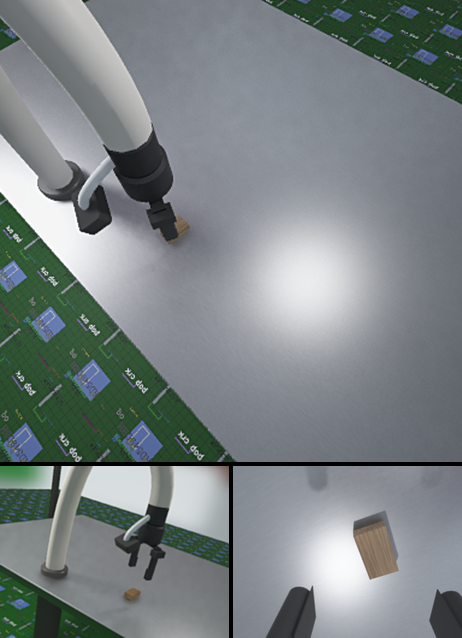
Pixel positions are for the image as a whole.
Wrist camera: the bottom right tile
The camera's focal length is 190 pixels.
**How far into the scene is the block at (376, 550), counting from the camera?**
7 inches.

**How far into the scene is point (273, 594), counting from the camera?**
9 inches.

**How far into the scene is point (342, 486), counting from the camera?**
7 inches.

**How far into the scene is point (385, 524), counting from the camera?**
7 inches.

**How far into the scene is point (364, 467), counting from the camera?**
6 inches.

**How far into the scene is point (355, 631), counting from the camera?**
10 inches.

